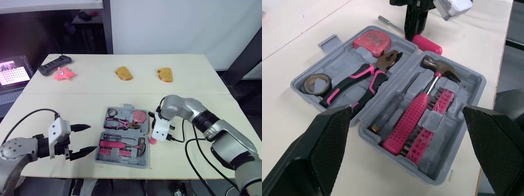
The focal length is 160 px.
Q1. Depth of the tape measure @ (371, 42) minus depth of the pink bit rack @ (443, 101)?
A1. Around 0.059 metres

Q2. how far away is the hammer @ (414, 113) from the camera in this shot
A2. Around 0.220 metres

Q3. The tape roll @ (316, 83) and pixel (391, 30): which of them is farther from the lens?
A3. Pixel (391, 30)

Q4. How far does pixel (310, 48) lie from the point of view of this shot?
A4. Around 0.300 metres

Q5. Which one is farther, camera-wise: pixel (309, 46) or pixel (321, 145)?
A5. Pixel (309, 46)

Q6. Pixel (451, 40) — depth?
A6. Around 0.341 metres

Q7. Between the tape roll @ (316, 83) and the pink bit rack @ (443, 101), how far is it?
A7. Around 0.195 metres

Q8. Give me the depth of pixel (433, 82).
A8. Around 0.255 metres

